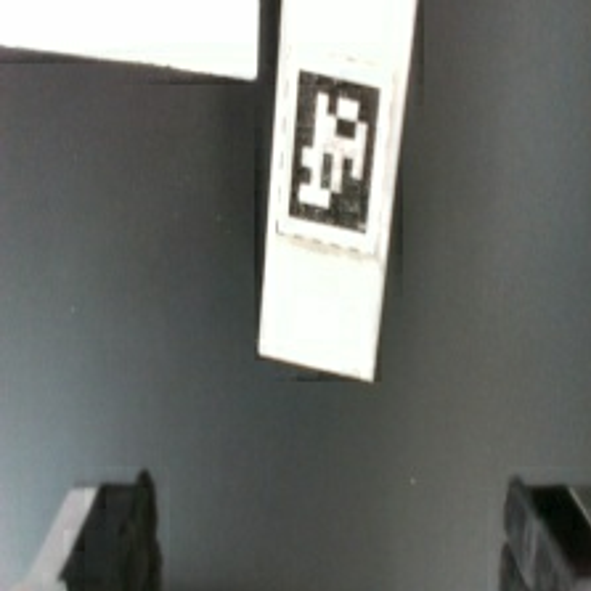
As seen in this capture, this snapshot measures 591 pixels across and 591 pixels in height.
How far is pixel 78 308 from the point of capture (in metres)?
0.14

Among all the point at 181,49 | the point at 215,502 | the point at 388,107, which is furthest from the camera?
the point at 215,502

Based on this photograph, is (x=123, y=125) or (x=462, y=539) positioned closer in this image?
(x=123, y=125)

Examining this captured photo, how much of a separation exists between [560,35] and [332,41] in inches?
3.10

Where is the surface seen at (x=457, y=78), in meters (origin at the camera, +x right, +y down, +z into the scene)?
(0.050, -0.038, 0.128)

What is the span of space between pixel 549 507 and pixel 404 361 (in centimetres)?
6.8

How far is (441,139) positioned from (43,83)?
0.400 feet

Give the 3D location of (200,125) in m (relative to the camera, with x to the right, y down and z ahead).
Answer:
(-0.029, -0.029, 0.129)

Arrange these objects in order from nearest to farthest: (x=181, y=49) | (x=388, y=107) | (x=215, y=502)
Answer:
(x=388, y=107)
(x=181, y=49)
(x=215, y=502)

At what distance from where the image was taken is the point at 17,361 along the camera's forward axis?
14.0cm

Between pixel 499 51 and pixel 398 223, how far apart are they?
0.04 metres

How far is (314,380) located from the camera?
143 millimetres

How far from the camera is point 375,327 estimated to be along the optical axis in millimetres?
108

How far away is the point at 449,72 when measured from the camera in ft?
0.42

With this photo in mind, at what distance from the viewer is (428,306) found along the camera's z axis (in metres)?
0.14

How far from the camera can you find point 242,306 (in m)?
0.14

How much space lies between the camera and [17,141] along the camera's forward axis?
0.425ft

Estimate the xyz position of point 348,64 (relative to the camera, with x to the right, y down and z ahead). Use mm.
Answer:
(12, -31, 98)

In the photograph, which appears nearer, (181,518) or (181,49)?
(181,49)

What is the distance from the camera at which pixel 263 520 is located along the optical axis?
15.0 cm

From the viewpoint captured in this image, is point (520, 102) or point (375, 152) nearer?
point (375, 152)

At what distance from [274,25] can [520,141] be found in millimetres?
80

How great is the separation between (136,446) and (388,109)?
10.4 centimetres
